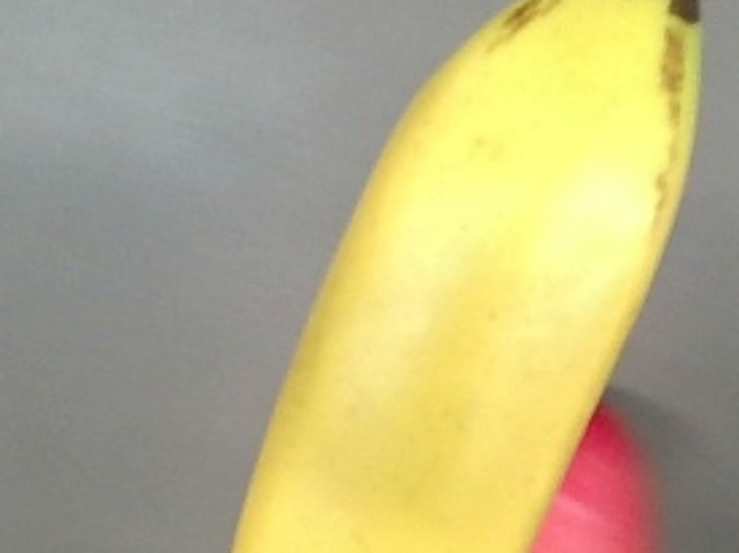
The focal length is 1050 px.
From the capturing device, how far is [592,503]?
24.7 cm

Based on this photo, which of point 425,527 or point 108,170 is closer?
point 425,527

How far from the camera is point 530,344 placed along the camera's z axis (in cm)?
10.5

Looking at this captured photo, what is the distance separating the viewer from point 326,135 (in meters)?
0.32

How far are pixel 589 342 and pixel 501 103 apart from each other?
0.03 meters

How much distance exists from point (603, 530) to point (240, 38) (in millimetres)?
182

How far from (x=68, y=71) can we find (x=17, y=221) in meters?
0.05

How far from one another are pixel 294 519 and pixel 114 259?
23.5 cm

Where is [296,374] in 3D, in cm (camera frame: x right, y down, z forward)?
(-0.8, 1.1, 11.7)

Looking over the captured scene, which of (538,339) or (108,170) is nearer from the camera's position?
(538,339)

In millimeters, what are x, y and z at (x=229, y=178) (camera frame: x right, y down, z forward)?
(-43, -29, 329)

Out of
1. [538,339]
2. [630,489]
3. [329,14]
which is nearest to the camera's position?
[538,339]

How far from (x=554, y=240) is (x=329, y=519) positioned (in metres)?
0.04

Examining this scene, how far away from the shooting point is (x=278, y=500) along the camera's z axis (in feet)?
0.38

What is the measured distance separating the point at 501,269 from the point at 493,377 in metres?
0.01

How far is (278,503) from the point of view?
11.5 cm

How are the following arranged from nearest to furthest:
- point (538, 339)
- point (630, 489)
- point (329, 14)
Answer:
point (538, 339) < point (630, 489) < point (329, 14)

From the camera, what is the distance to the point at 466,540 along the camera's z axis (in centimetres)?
11.1

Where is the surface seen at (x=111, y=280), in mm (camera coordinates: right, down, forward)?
(-82, 2, 336)

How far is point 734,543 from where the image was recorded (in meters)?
0.31

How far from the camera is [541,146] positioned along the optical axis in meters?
0.10

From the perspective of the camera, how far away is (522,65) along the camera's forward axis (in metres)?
0.11

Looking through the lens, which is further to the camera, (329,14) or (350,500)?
(329,14)
